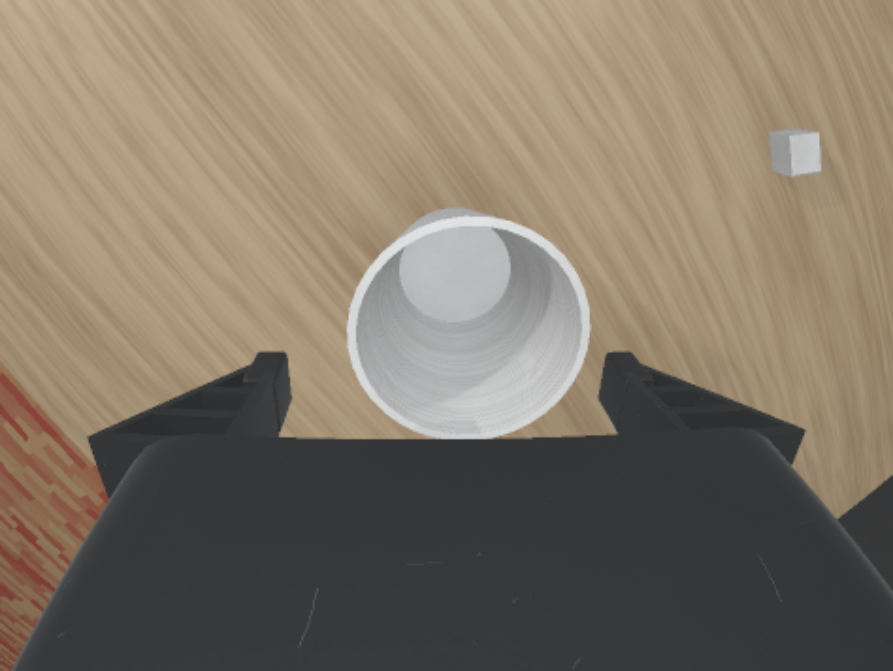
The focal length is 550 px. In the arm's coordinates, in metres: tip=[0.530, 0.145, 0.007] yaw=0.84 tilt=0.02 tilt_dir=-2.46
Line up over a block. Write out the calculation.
Block: pixel (795, 151)
Going straight down, the gripper lands at: (436, 272)
Offset right in the image: about 0.171 m
Offset up in the image: about 0.073 m
Image right, in the arm's axes = (cos(yaw), sin(yaw)) = (cos(0.84), sin(0.84)) = (0.667, 0.745)
Image up, in the arm's axes = (-sin(yaw), cos(yaw)) = (-0.745, 0.667)
Move = offset right * image right + offset up * image up = 0.171 * (0.667, 0.745) + 0.073 * (-0.745, 0.667) = (0.060, 0.176) m
New position = tip + move = (0.530, 0.145) + (0.060, 0.176) = (0.590, 0.321) m
Length of the move = sqrt(0.060^2 + 0.176^2) = 0.186 m
Lined up before the move (within 0.02 m)? 0.186 >= 0.02, so no
